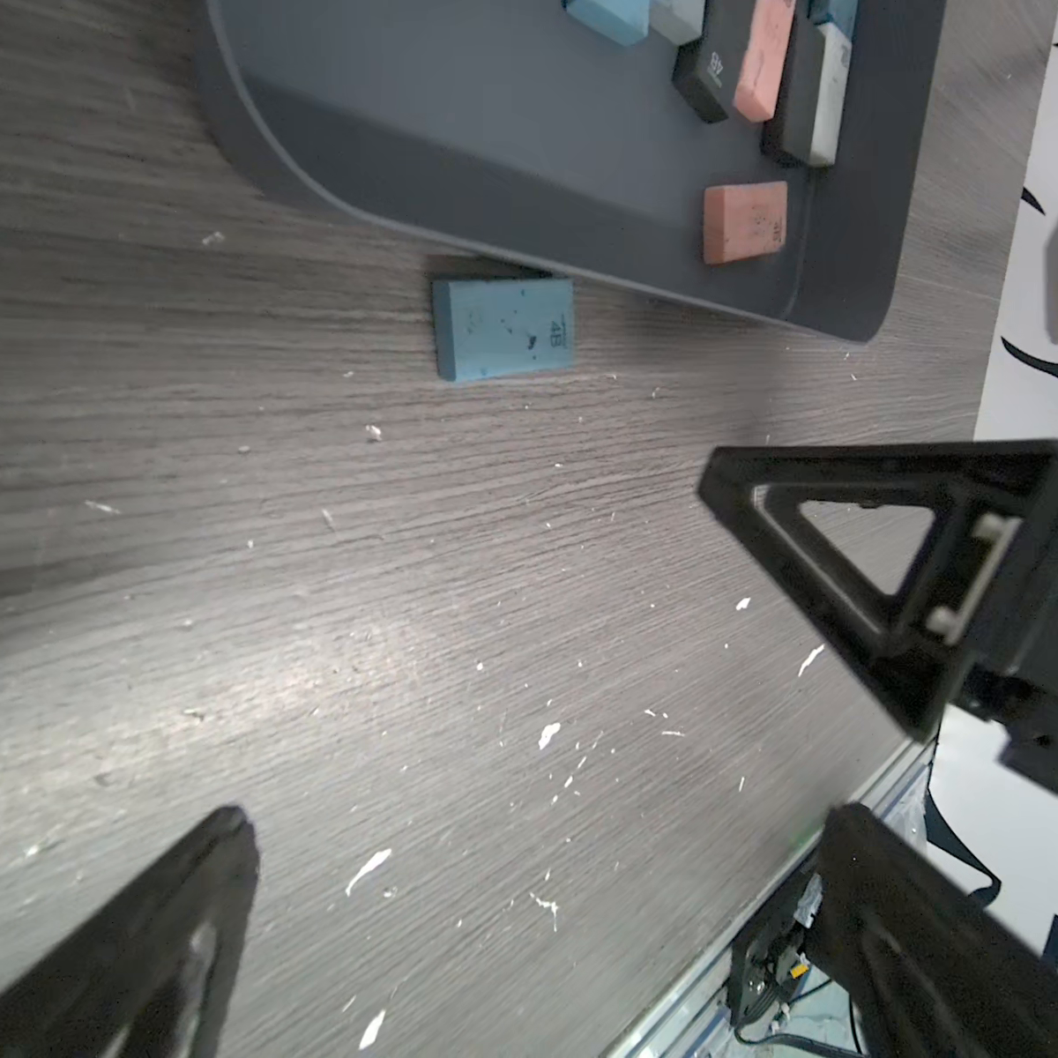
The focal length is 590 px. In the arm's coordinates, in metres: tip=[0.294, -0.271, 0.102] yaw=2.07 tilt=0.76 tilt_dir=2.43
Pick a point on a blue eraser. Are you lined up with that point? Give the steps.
Blue eraser: pixel (502, 321)
Going straight down, the gripper lands at: (313, 656)
Gap right in the image ≈ 0.054 m
Gap up in the image ≈ 0.082 m
Image right, in the arm's axes = (cos(yaw), sin(yaw)) = (cos(2.07), sin(2.07)) = (-0.479, 0.878)
Image up, in the arm's axes = (-sin(yaw), cos(yaw)) = (-0.878, -0.479)
Move = gap right × image right + gap up × image up = 0.054 × (-0.479, 0.878) + 0.082 × (-0.878, -0.479) = (-0.098, 0.008) m
New position = tip + move = (0.294, -0.271) + (-0.098, 0.008) = (0.196, -0.263) m
Length of the move = √((-0.098)² + 0.008²) = 0.098 m
Lined up (within 0.02 m)? 0.098 ≥ 0.02, so no
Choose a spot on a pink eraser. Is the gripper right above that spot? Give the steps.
Pink eraser: pixel (743, 207)
Going straight down, the gripper lands at: (313, 656)
Gap right in the image ≈ 0.169 m
Gap up in the image ≈ 0.126 m
Image right, in the arm's axes = (cos(yaw), sin(yaw)) = (cos(2.07), sin(2.07)) = (-0.479, 0.878)
Image up, in the arm's axes = (-sin(yaw), cos(yaw)) = (-0.878, -0.479)
Move = gap right × image right + gap up × image up = 0.169 × (-0.479, 0.878) + 0.126 × (-0.878, -0.479) = (-0.192, 0.088) m
New position = tip + move = (0.294, -0.271) + (-0.192, 0.088) = (0.102, -0.183) m
Length of the move = √((-0.192)² + 0.088²) = 0.211 m
Lined up (within 0.02 m)? 0.211 ≥ 0.02, so no
